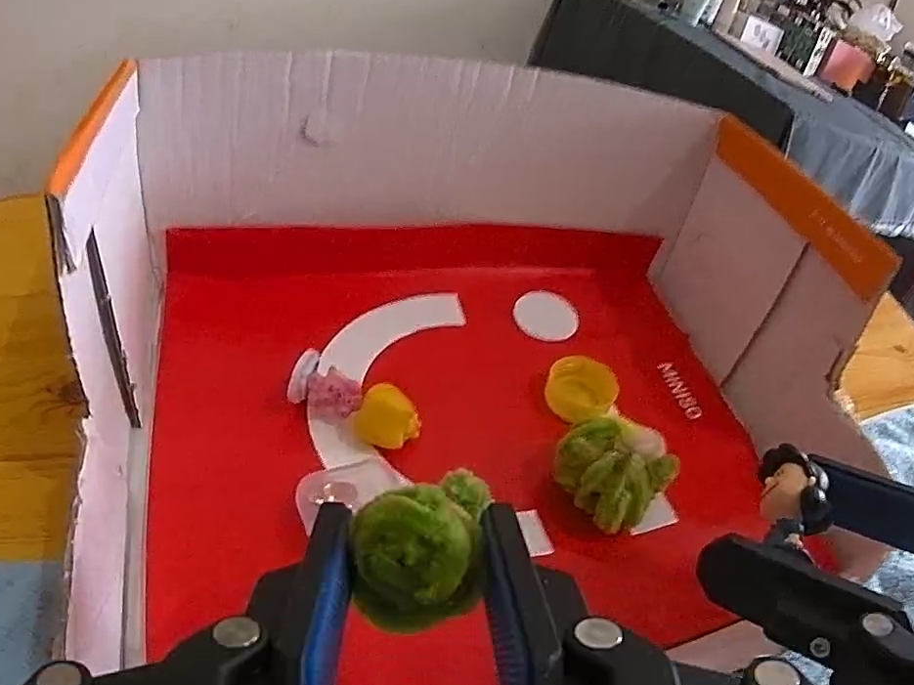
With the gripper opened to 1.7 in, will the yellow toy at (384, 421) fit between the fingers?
yep
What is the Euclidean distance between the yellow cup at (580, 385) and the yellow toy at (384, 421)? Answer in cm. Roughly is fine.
About 9 cm.
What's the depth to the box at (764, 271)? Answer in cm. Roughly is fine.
I'd say 25 cm.
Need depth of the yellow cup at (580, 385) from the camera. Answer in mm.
It's roughly 246 mm from the lens.
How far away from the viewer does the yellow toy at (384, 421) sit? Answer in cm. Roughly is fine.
I'd say 21 cm.
